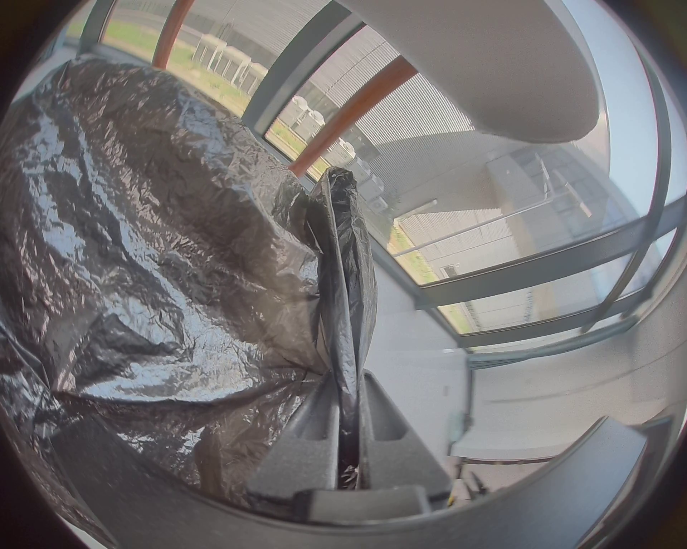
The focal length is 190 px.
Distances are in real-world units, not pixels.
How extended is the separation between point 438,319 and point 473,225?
1.19 metres

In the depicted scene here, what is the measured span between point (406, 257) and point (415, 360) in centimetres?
77.8

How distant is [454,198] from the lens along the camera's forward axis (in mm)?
749

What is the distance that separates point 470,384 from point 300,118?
3.73 m

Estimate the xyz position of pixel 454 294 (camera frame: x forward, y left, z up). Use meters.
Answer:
(1.179, -0.778, -0.140)

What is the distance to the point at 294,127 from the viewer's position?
611 mm

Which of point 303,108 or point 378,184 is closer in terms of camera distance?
point 303,108

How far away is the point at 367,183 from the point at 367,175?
0.138 ft

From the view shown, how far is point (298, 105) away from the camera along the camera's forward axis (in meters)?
0.54

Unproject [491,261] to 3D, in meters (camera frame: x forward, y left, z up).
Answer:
(1.018, -0.970, 0.087)

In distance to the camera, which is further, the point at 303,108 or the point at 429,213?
the point at 429,213

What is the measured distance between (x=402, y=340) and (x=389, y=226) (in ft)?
2.48

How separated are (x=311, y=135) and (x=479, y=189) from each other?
765mm

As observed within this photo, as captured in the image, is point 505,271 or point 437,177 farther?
point 505,271

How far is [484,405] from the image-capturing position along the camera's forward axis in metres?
2.03

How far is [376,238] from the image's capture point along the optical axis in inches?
41.92

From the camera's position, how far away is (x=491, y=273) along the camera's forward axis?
3.416ft

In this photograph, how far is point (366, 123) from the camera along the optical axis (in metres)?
0.57

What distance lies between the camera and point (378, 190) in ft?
2.64

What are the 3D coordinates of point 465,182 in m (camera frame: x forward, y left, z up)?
(0.676, -0.536, 0.402)

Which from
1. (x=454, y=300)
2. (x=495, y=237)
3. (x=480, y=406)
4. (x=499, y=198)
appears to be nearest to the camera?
(x=499, y=198)

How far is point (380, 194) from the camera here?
2.696 ft

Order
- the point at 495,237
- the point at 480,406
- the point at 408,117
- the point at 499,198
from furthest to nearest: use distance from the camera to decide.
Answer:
the point at 480,406 > the point at 495,237 > the point at 499,198 > the point at 408,117
